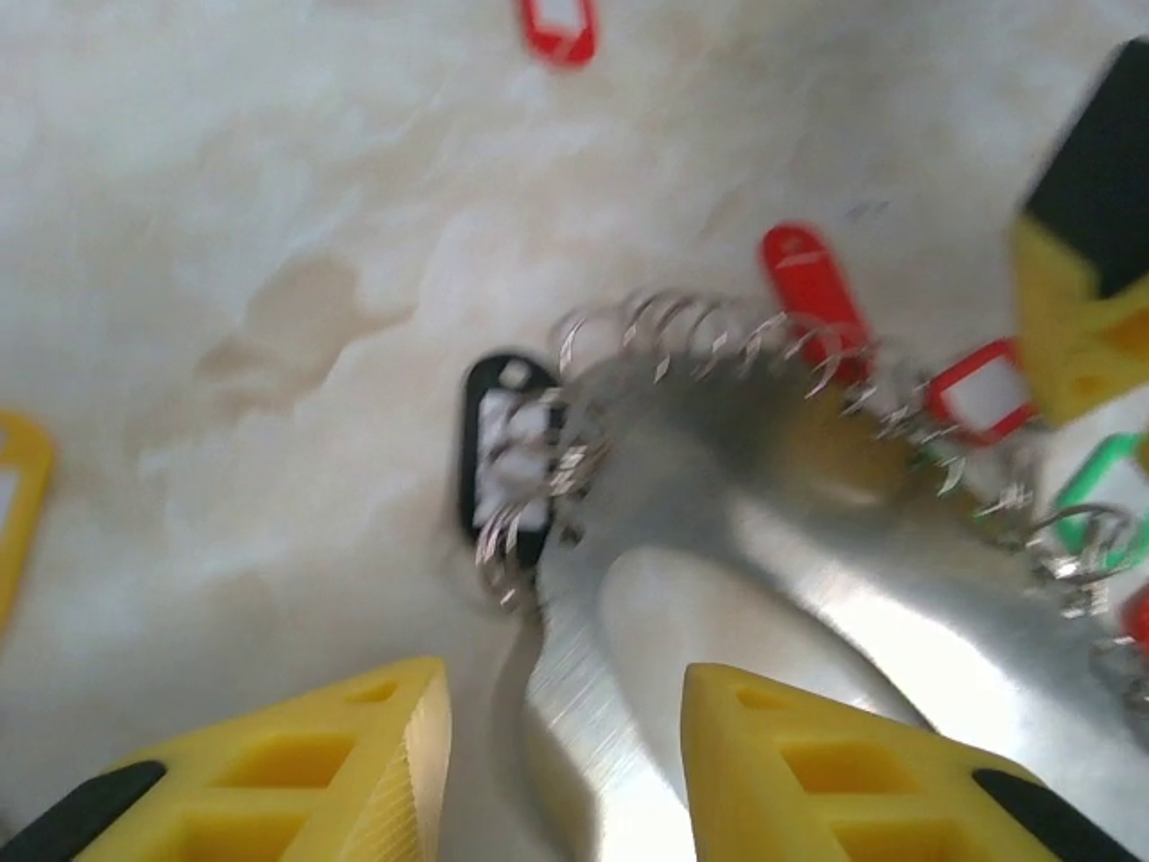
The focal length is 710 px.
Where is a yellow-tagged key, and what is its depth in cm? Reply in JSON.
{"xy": [26, 448], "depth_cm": 13.0}
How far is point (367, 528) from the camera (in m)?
0.14
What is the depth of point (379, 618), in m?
0.13
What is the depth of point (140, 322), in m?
0.14
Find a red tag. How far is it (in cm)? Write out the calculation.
Position in the image: (548, 36)
Edge pixels: (526, 33), (595, 33)
Apparent span = 595 - 526 = 69 px
Actual span ≈ 2.0 cm
Distance = focal length * actual span / apparent span = 710 * 2.0 / 69 = 20.6 cm
